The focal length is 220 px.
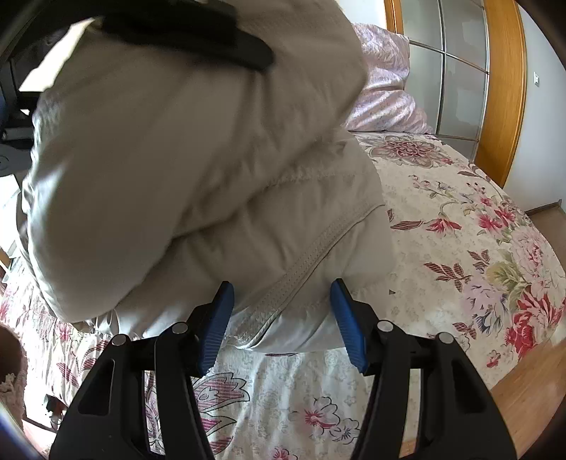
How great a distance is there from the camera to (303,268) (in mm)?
104

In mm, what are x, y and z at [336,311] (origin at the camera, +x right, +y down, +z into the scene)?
(26, 40, 98)

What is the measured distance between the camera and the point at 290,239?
104 mm

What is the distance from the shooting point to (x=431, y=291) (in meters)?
0.148

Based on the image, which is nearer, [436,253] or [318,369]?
[318,369]

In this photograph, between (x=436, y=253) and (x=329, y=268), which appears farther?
(x=436, y=253)

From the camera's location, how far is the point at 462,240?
181mm

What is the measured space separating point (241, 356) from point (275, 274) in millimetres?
78

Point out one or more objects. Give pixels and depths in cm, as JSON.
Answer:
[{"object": "zipper tape", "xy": [297, 280], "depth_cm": 10.4}, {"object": "bed", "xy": [460, 248], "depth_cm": 17.4}, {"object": "lilac pillows", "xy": [382, 99], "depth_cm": 38.1}]

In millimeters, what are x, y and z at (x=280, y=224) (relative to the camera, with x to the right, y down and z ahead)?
(-1, -3, 103)

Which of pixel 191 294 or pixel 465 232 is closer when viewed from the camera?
pixel 191 294

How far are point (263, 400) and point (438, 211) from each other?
0.883 ft

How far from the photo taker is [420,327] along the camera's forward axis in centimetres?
12.9

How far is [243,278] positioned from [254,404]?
89 millimetres

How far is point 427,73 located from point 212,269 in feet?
4.104

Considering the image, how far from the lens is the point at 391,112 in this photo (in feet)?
1.282

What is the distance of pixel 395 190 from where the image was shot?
0.837 ft

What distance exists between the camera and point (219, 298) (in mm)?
91
